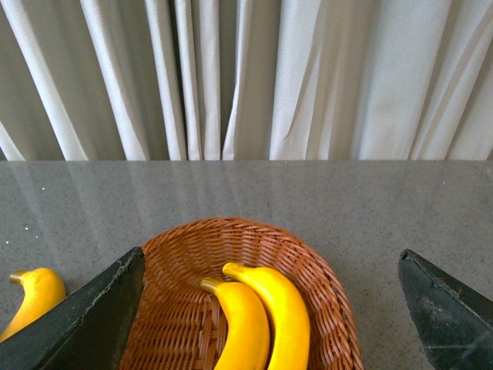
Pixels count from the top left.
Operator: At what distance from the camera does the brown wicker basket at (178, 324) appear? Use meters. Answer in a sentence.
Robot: Its depth is about 0.321m.
